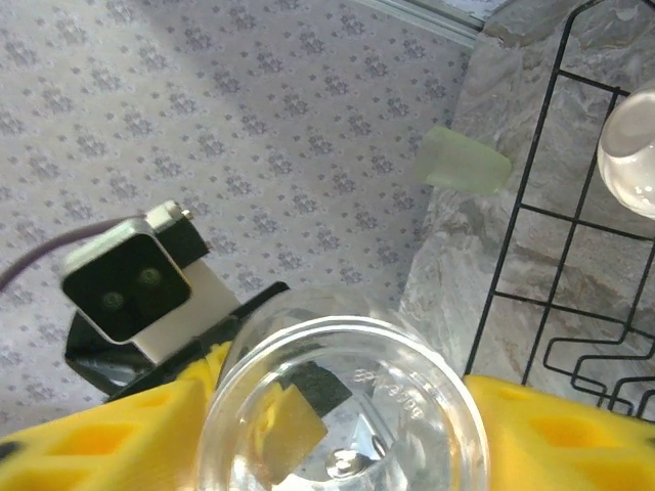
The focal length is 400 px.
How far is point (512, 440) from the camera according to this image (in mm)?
65

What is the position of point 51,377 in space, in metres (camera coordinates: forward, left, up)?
(0.698, 0.489, -0.233)

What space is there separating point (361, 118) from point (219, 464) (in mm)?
761

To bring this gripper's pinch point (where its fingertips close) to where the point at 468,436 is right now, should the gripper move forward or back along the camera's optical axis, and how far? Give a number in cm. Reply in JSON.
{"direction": "back", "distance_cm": 1.7}

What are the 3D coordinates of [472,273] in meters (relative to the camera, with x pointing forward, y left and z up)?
(0.577, -0.207, -0.040)

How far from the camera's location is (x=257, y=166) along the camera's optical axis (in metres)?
0.750

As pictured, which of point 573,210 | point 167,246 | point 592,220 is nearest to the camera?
point 167,246

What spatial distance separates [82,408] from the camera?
0.714 meters

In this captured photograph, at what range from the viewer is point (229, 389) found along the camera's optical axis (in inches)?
3.11

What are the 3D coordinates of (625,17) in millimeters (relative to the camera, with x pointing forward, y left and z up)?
(421, -315, 242)

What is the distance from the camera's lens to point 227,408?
0.079 m

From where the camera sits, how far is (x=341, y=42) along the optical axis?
2.450ft

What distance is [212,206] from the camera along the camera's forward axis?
743mm

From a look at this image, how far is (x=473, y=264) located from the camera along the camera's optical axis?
580 millimetres

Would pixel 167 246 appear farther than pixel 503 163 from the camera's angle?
No

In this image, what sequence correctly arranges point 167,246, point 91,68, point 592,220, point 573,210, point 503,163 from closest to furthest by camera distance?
point 167,246 < point 592,220 < point 573,210 < point 503,163 < point 91,68

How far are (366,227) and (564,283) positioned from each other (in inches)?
17.13

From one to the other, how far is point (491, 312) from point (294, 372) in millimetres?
492

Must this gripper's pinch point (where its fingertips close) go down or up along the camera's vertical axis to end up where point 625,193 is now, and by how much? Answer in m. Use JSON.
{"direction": "up", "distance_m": 0.075}

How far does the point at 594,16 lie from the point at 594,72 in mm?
79

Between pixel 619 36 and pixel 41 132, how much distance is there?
830 millimetres

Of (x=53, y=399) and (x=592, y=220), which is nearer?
(x=592, y=220)

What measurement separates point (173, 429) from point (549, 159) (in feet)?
1.712

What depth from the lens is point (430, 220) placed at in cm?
74.6

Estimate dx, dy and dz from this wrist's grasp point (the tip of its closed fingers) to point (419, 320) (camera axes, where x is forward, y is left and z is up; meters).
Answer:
(0.602, -0.156, -0.095)

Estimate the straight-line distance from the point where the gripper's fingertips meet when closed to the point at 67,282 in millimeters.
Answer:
129
